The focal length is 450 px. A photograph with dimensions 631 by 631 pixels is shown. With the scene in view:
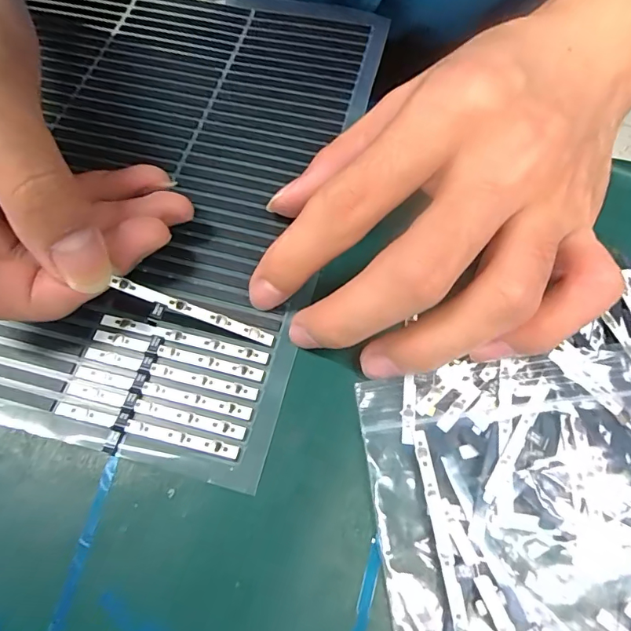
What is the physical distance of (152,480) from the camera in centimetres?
13.7

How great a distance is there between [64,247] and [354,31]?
0.179m

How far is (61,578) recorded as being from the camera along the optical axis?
0.413ft

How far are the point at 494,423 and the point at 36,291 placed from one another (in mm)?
147

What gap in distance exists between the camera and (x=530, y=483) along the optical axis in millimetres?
128

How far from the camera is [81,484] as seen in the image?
0.136 meters

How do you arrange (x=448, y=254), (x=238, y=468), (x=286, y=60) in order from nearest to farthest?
1. (x=448, y=254)
2. (x=238, y=468)
3. (x=286, y=60)

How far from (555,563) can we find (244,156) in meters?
0.182

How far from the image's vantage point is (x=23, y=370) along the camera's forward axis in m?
0.153

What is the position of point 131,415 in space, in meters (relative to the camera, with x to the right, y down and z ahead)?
(-0.059, 0.032, 0.144)

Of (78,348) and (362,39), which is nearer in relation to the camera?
(78,348)

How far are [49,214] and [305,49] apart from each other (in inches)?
6.25

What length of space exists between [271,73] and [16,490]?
0.661 ft

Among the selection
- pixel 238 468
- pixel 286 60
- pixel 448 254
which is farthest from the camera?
pixel 286 60

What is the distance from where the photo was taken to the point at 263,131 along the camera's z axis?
7.96 inches

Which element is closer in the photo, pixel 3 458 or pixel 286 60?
pixel 3 458

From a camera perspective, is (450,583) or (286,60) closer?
(450,583)

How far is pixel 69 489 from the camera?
0.135 m

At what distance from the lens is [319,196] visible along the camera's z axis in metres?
0.137

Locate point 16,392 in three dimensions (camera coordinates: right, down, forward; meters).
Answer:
(-0.099, 0.026, 0.149)

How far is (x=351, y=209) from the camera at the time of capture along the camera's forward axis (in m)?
0.133

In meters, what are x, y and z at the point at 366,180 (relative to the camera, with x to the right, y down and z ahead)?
(0.015, -0.040, 0.132)

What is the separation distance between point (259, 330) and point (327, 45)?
0.158 meters
